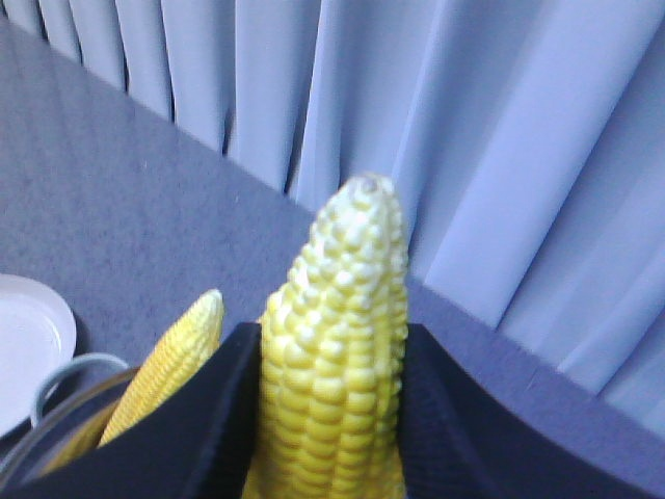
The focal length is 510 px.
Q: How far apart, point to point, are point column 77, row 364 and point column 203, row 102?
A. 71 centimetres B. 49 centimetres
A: B
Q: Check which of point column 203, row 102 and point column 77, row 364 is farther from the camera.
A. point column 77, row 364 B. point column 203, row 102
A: B
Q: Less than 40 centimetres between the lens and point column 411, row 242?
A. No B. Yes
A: A
